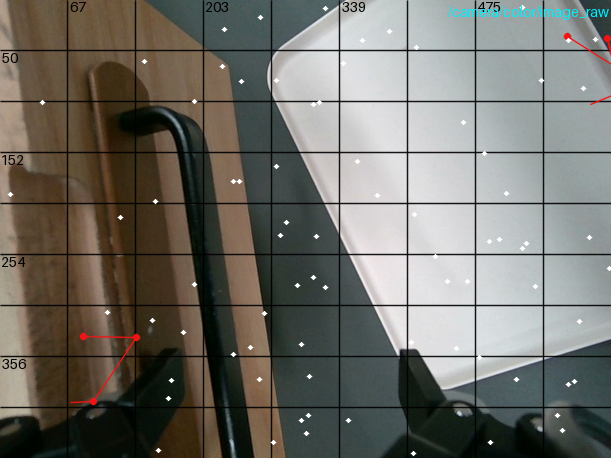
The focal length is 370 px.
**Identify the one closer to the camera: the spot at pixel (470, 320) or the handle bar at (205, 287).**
handle bar at (205, 287)

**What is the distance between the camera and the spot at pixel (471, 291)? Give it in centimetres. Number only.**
35.2

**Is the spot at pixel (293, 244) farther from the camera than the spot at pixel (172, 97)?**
Yes

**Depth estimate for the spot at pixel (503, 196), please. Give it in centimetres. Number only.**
33.9

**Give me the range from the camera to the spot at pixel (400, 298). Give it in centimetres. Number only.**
37.3

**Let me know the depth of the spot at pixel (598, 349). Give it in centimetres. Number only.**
32.3

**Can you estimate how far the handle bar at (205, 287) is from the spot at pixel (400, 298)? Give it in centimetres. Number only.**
27.8

